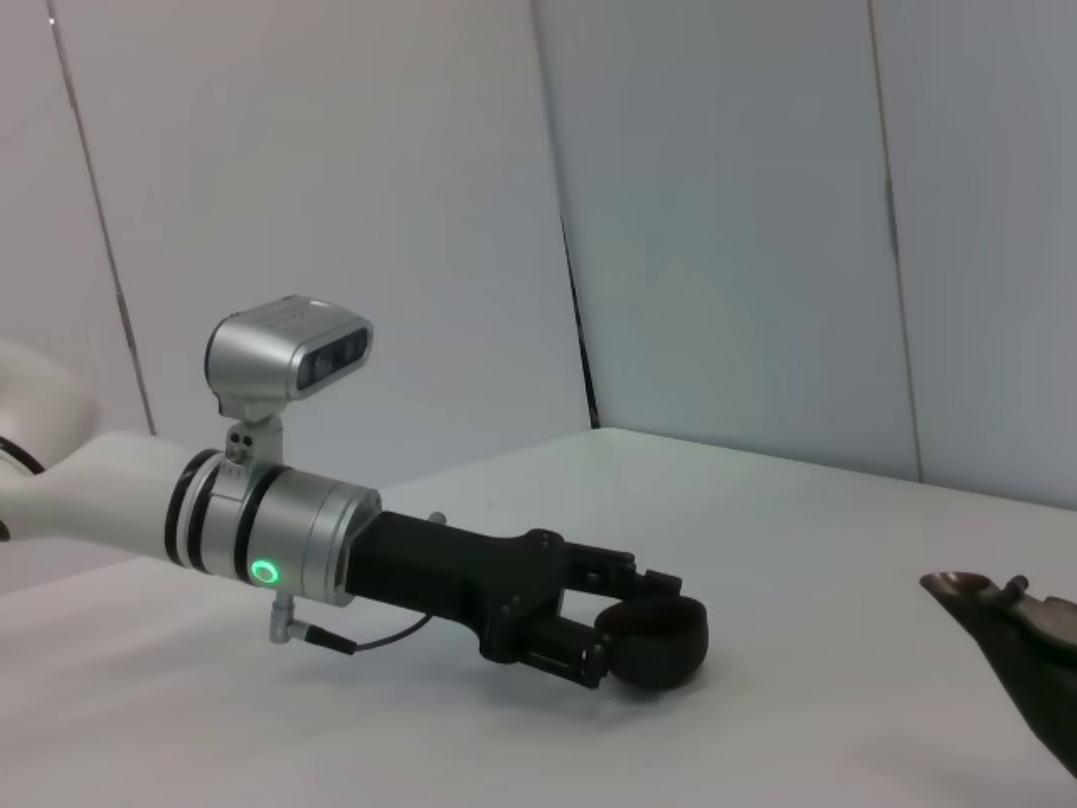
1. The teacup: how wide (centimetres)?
4.6
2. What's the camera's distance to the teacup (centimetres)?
44.6
